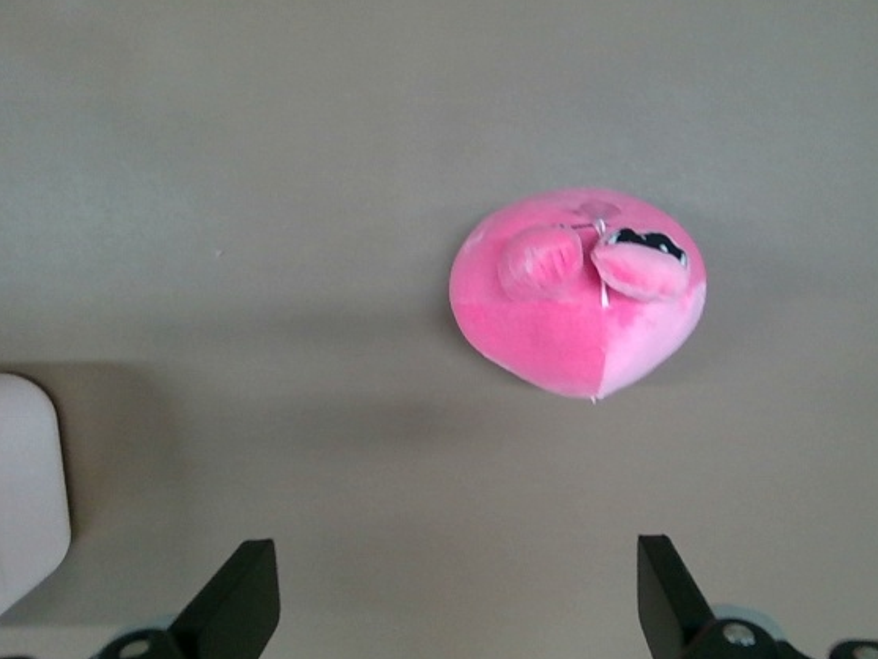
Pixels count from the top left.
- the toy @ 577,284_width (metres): 0.164
